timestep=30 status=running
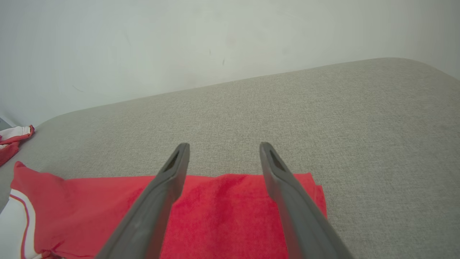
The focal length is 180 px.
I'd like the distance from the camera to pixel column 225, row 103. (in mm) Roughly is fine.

Somewhere near 312 mm.

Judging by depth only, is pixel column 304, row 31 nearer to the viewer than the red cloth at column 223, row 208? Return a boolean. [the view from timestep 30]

false

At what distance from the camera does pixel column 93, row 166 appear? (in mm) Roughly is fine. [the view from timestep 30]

Its depth is about 258 mm.

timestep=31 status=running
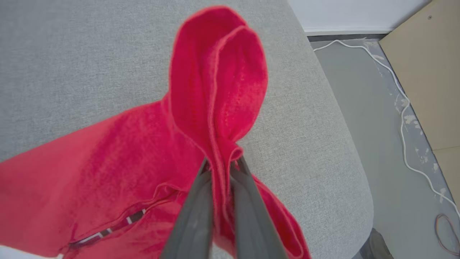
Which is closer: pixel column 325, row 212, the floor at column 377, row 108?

Pixel column 325, row 212 is nearer the lens.

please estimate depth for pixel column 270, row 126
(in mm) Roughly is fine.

About 219 mm.

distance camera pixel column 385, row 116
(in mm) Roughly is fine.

Roughly 684 mm from the viewpoint.

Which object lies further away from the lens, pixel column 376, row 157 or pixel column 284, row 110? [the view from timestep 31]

Pixel column 376, row 157, it's more distant.

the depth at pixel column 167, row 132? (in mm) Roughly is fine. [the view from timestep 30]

Close to 278 mm.

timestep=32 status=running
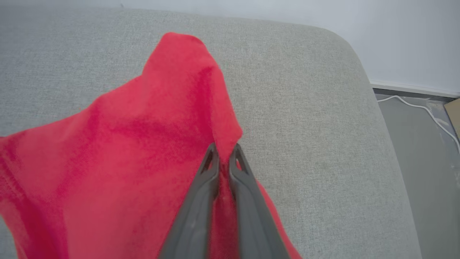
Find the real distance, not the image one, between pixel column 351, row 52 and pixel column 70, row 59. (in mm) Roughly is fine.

Somewhere around 411 mm.

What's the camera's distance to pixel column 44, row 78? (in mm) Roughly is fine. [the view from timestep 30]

I'd say 614 mm.

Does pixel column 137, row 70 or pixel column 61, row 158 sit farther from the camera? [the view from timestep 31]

That's pixel column 137, row 70.

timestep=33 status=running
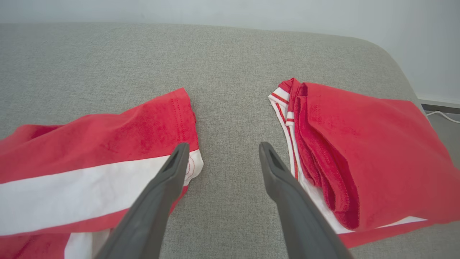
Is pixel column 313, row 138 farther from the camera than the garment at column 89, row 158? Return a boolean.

true

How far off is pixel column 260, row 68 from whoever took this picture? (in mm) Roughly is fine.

Its depth is about 255 mm.

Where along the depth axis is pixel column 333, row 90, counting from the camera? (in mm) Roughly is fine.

Roughly 192 mm from the viewpoint.

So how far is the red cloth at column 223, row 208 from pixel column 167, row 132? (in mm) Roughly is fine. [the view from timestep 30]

They're about 161 mm apart.

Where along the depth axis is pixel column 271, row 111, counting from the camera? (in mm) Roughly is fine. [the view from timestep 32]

Roughly 211 mm from the viewpoint.

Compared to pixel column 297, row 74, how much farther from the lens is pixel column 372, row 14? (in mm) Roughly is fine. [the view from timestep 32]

It's 136 mm farther away.

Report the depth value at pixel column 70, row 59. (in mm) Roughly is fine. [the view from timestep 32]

Roughly 199 mm from the viewpoint.

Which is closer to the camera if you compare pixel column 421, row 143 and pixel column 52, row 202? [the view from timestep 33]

Pixel column 52, row 202 is in front.

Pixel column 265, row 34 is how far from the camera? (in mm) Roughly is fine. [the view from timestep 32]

Depth: 270 mm.

